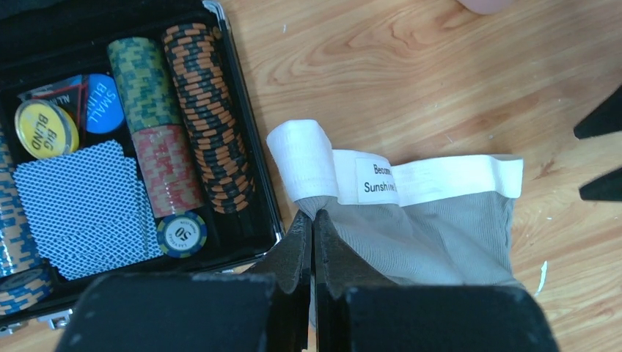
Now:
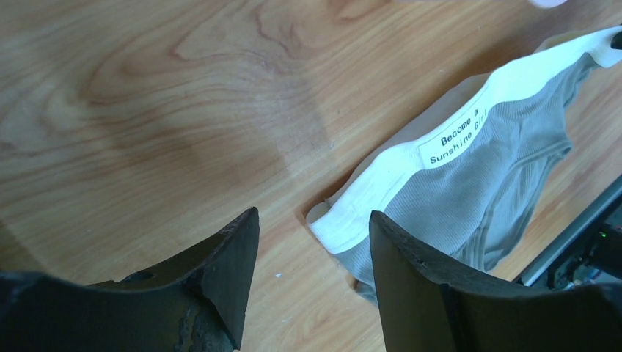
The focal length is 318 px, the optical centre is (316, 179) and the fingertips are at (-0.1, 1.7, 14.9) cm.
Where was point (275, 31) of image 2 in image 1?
[401, 35]
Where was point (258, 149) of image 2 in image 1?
[386, 99]
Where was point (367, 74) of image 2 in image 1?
[464, 61]
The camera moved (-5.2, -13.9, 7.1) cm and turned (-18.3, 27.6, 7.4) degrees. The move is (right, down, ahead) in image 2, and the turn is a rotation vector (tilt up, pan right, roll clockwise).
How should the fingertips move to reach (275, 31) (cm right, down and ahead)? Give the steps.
Same point in image 1: (401, 35)
Lens distortion: small
Without the rotation = (401, 35) rotated by (18.3, -27.6, -7.4) degrees = (213, -118)
Disparity in y = -118 - 31 = -149 px
Pixels from centre = -118 - 179 = -297 px
Depth = (focal length × move down - pixels from centre × move ahead) / disparity = (318 × (-13.9) - (-297) × 7.1) / (-149) = (-4420.2 - (-2108.7)) / (-149) = -2311.5 / (-149) = 15.5 cm
Right of the camera = (x - centre x) × depth / focal length = (275 - 316) × 15.5 / 318 = -2.0 cm
Down from the camera = (y - centre y) × depth / focal length = (31 - 179) × 15.5 / 318 = -7.2 cm
Offset = (right, down, depth) - fingertips = (-2.0, -7.2, 15.5) - (-0.1, 1.7, 14.9) = (-1.9, -8.9, 0.6) cm
Between the fingers? no
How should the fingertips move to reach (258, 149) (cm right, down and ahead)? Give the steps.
Same point in image 1: (386, 99)
Lens distortion: small
Without the rotation = (386, 99) rotated by (18.3, -27.6, -7.4) degrees = (207, -27)
Disparity in y = -27 - 149 = -176 px
Pixels from centre = -27 - 179 = -206 px
Depth = (focal length × move down - pixels from centre × move ahead) / disparity = (318 × (-13.9) - (-206) × 7.1) / (-176) = (-4420.2 - (-1462.6)) / (-176) = -2957.6 / (-176) = 16.8 cm
Right of the camera = (x - centre x) × depth / focal length = (258 - 316) × 16.8 / 318 = -3.1 cm
Down from the camera = (y - centre y) × depth / focal length = (149 - 179) × 16.8 / 318 = -1.6 cm
Offset = (right, down, depth) - fingertips = (-3.1, -1.6, 16.8) - (-0.1, 1.7, 14.9) = (-3.0, -3.3, 1.9) cm
Between the fingers? no
